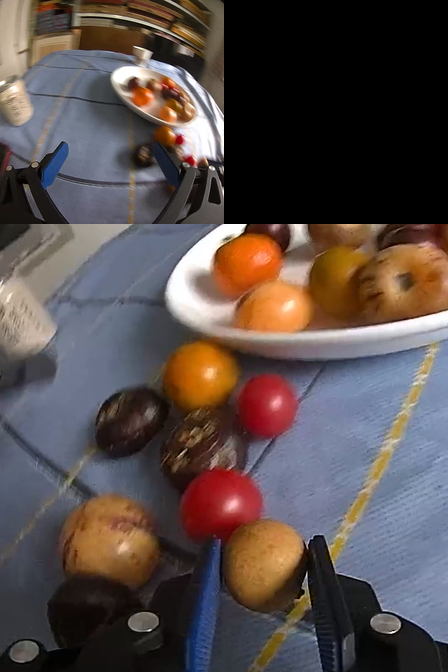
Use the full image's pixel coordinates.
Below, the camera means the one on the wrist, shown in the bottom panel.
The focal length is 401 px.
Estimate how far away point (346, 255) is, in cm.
18.5
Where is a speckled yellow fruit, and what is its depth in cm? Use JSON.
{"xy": [108, 539], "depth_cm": 14.1}
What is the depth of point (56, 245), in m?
1.180
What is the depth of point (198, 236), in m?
0.423
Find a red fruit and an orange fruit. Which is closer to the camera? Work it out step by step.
Red fruit: at (221, 504), depth ≈ 14.1 cm
Orange fruit: at (198, 374), depth ≈ 18.6 cm
Comparison: 14.1 < 18.6
Closer to the camera: red fruit
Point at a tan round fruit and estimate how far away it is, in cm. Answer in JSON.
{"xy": [263, 576], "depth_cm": 11.1}
